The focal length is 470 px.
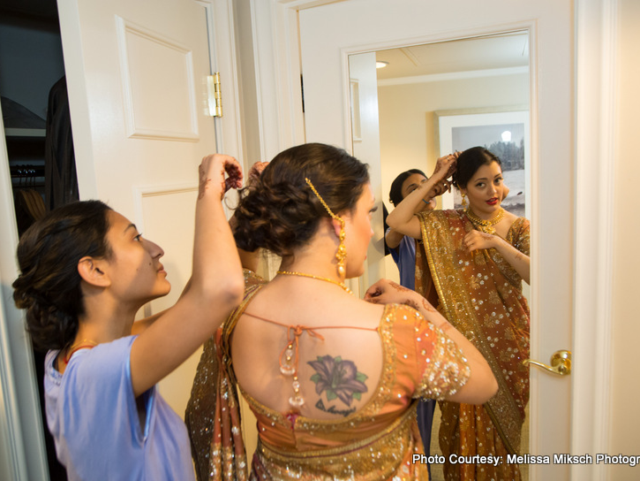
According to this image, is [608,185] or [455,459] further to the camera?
[455,459]

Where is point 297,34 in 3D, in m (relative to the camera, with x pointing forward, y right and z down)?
(1.45, -0.07, -0.64)

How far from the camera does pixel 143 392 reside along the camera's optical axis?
0.88 meters

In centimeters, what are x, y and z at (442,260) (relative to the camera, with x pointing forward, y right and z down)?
(132, 35, 6)

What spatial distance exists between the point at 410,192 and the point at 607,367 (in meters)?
0.68

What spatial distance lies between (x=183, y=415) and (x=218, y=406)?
13.4 inches

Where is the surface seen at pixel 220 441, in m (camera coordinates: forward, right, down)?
(1.08, -0.23, 0.47)

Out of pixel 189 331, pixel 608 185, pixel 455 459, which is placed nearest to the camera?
pixel 189 331

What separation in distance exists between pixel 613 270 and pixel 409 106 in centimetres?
67

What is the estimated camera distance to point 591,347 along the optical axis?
3.81ft

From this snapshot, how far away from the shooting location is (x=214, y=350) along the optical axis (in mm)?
1130

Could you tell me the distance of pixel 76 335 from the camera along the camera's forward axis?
3.07 feet

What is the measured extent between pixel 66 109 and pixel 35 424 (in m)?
0.83

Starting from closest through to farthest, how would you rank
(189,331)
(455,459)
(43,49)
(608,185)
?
1. (189,331)
2. (608,185)
3. (455,459)
4. (43,49)

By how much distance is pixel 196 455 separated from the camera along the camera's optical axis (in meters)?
1.16

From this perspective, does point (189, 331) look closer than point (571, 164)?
Yes

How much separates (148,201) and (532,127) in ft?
3.28

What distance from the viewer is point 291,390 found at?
884mm

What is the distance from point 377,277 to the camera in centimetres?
146

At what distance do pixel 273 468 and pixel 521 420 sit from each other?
28.9 inches

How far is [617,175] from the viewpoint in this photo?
1106mm

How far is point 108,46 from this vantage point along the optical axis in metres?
1.08

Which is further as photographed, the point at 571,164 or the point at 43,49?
the point at 43,49
